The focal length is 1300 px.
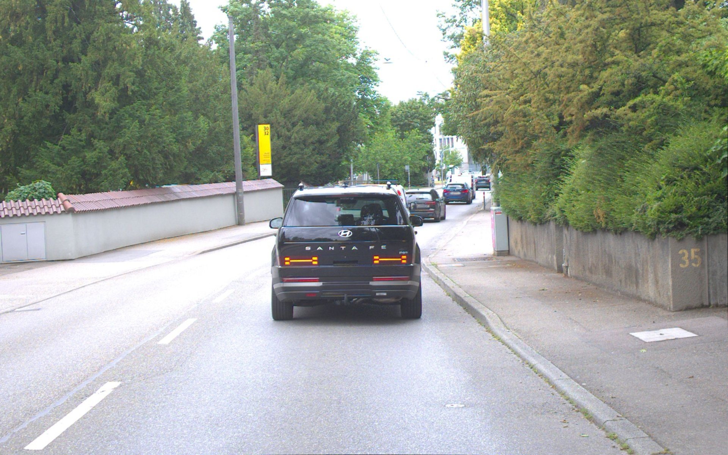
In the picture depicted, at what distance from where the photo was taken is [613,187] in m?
17.2

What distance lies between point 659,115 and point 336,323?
4.63 meters

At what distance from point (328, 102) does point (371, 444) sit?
69.8 metres

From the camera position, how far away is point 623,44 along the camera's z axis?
60.4 ft

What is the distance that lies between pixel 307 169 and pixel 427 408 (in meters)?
68.1

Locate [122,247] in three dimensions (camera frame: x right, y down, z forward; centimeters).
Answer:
(-739, 74, 4010)

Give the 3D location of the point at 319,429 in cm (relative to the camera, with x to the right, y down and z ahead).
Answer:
(-28, 138, 873)

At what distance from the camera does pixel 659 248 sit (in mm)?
15364

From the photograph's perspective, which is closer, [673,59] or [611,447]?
[611,447]

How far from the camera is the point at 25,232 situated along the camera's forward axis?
36.3m

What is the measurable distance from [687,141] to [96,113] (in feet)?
106

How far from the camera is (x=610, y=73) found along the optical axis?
55.9ft

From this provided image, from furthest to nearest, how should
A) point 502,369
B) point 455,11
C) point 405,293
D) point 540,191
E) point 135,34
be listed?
point 455,11 → point 135,34 → point 540,191 → point 405,293 → point 502,369

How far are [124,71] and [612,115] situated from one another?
30.0 metres

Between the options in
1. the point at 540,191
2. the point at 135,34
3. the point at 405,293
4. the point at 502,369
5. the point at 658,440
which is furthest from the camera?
the point at 135,34

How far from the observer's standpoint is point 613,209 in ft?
55.0

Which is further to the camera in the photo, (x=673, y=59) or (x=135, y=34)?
(x=135, y=34)

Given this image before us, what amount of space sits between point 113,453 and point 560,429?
2.94 meters

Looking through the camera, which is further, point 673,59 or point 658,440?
point 673,59

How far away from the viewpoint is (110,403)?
382 inches

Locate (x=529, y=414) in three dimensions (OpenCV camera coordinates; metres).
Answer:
(1.20, 1.36, 9.26)

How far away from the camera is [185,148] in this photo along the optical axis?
4610 cm

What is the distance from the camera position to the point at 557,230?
23503mm
